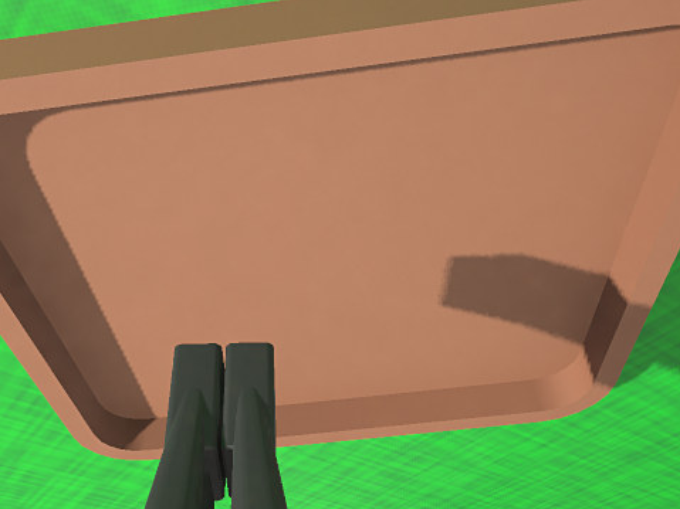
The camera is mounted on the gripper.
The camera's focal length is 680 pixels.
Query: distance camera the tray near (340, 190)
Give it in cm. No need to be exact.
Result: 16
Query: how much behind the spot at pixel (398, 38) is the spot at pixel (656, 139)
Give it in cm. No need to be exact.
Result: 4
Query: Estimate, in the real 3D scene, the distance from the spot at pixel (656, 139) to the tray near (340, 190). Give it in cm. No need to be exact.
Result: 7
Query: How distant is the spot at pixel (110, 389) from the spot at pixel (10, 135), in cm? No need to be exact.
Result: 10
Query: What's the distance to the spot at pixel (500, 3) from the camera position, in cm? No need to be exact.
Result: 12
